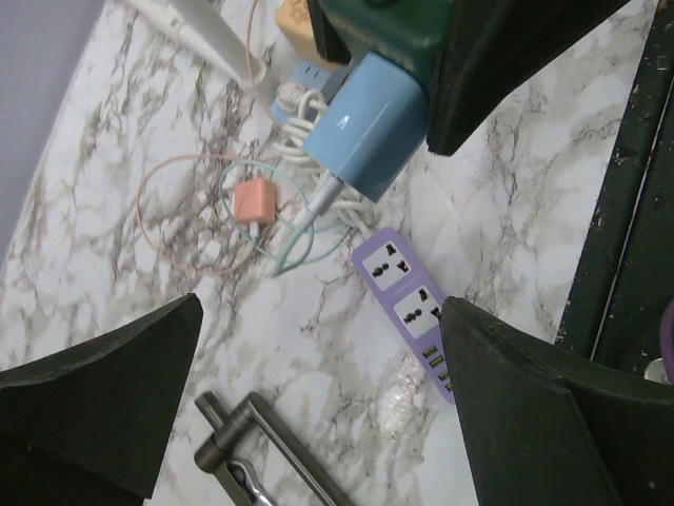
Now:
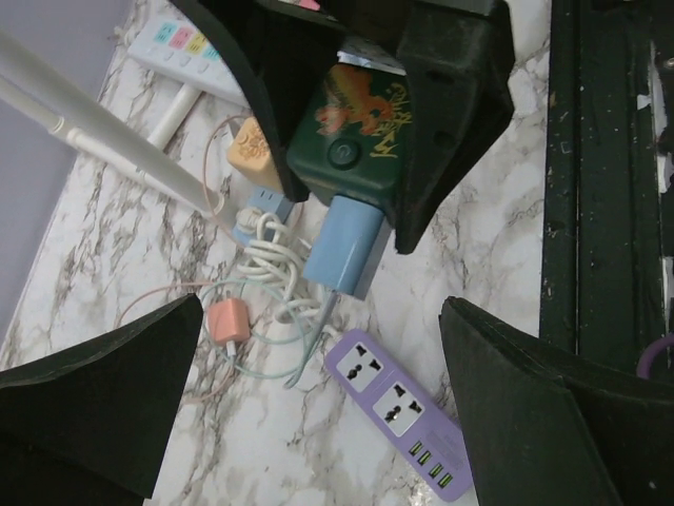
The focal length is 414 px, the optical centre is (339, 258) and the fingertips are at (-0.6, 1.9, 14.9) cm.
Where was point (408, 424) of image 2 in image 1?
[426, 328]
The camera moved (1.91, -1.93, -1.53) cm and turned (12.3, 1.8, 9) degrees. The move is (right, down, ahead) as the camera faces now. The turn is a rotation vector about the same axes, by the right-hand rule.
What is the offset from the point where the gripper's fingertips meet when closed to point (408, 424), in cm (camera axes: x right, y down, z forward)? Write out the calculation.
Same point in image 1: (426, 328)
Lens distortion: small
Without the rotation = (426, 328) rotated by (-12.3, -1.8, -9) degrees = (435, 409)
Disparity in x = 435 − 408 = 27 px
Pixels from centre = 435 − 339 = 96 px
Depth = (focal length × move right − pixels from centre × move ahead) ÷ disparity = (414 × 1.91 − 96 × (-1.53)) ÷ 27 = (790.74 − (-146.88)) ÷ 27 = 937.62 ÷ 27 = 34.7 cm
Right of the camera = (x − centre x) × depth ÷ focal length = (408 − 339) × 34.7 ÷ 414 = 5.8 cm
Down from the camera = (y − centre y) × depth ÷ focal length = (424 − 258) × 34.7 ÷ 414 = 13.9 cm
Offset = (right, down, depth) − fingertips = (5.8, 13.9, 34.7) − (-0.6, 1.9, 14.9) = (6.4, 12.0, 19.8) cm
If I closed now, would that point be between the fingertips? no
